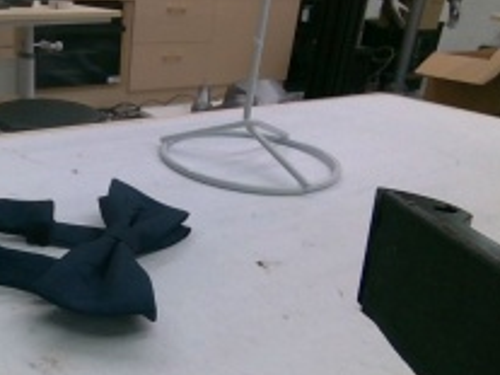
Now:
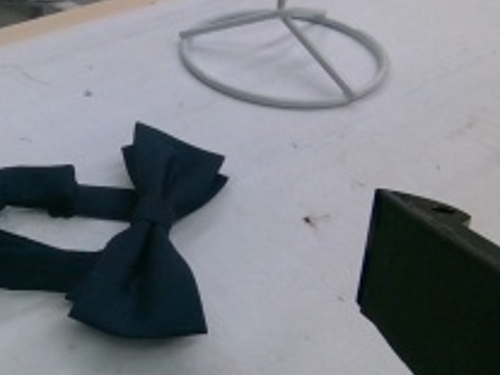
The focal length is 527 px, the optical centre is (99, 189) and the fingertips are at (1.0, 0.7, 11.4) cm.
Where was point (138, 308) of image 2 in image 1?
[98, 292]
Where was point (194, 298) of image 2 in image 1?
[149, 291]
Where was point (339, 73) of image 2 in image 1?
[298, 171]
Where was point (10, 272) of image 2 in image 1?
out of view
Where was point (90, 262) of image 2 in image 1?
[58, 261]
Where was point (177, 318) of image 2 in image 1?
[133, 301]
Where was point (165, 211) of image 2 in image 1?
[130, 234]
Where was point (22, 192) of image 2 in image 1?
[5, 218]
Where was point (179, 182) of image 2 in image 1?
[146, 220]
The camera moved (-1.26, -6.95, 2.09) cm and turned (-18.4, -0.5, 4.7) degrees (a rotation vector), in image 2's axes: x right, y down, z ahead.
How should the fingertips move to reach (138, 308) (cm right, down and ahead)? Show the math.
Match in image 1: (98, 292)
Lens distortion: small
With the camera's turn undone = (98, 292) rotated by (18.4, 0.5, -4.7) degrees = (104, 121)
Parallax in y = 121 − 308 = -187 px
Pixels from centre = 121 − 189 = -68 px
Depth = (focal length × move down − pixels from centre × move ahead) ÷ parallax = (527 × (-6.95) − (-68) × 2.09) ÷ (-187) = (-3662.65 − (-142.12)) ÷ (-187) = -3520.53 ÷ (-187) = 18.8 cm
Right of the camera = (x − centre x) × depth ÷ focal length = (138 − 99) × 18.8 ÷ 527 = 1.4 cm
Down from the camera = (y − centre y) × depth ÷ focal length = (308 − 189) × 18.8 ÷ 527 = 4.2 cm
Offset = (right, down, depth) − fingertips = (1.4, 4.2, 18.8) − (1.0, 0.7, 11.4) = (0.4, 3.5, 7.4) cm
Between the fingers? no
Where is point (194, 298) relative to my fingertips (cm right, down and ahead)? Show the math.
Match in image 1: (149, 291)
Lens distortion: small
With the camera's turn undone = (149, 291) rotated by (18.4, 0.5, -4.7) degrees = (154, 116)
Parallax in y = 116 − 298 = -182 px
Pixels from centre = 116 − 189 = -73 px
Depth = (focal length × move down − pixels from centre × move ahead) ÷ parallax = (527 × (-6.95) − (-73) × 2.09) ÷ (-182) = (-3662.65 − (-152.57)) ÷ (-182) = -3510.08 ÷ (-182) = 19.3 cm
Right of the camera = (x − centre x) × depth ÷ focal length = (194 − 99) × 19.3 ÷ 527 = 3.5 cm
Down from the camera = (y − centre y) × depth ÷ focal length = (298 − 189) × 19.3 ÷ 527 = 4.0 cm
Offset = (right, down, depth) − fingertips = (3.5, 4.0, 19.3) − (1.0, 0.7, 11.4) = (2.5, 3.3, 7.9) cm
Between the fingers? no
